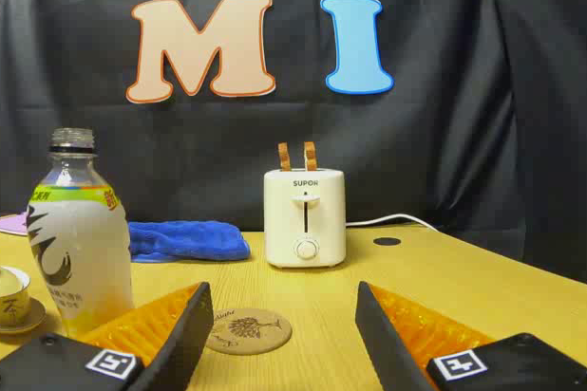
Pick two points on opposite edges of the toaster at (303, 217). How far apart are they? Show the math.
Actual size ≈ 12.7 cm
Edge pixels: (264, 217), (345, 217)
Apparent size = 345 - 264 = 81 px
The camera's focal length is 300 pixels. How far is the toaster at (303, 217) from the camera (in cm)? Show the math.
Depth = focal length · actual size / apparent size = 300 · 12.7 / 81 = 47.0 cm
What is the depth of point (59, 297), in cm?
12.5
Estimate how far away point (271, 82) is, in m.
0.718
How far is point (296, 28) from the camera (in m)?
0.718
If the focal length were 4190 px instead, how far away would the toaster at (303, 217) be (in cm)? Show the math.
Depth = focal length · actual size / apparent size = 4190 · 12.7 / 81 = 657.0 cm
